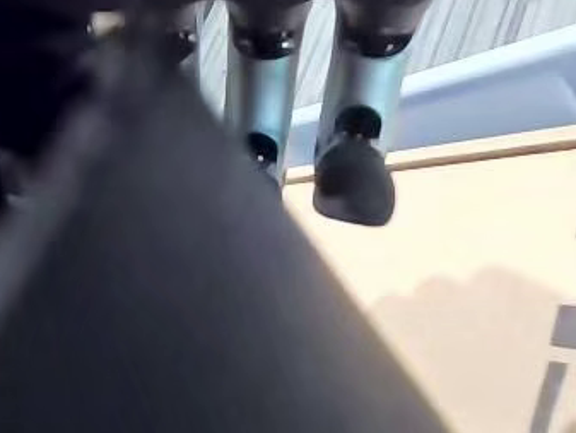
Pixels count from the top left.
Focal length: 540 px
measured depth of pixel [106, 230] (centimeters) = 7
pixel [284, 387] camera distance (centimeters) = 8
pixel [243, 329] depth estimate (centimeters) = 8
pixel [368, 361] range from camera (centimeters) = 9
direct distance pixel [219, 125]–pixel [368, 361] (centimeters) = 4
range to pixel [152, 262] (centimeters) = 7
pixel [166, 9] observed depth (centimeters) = 7
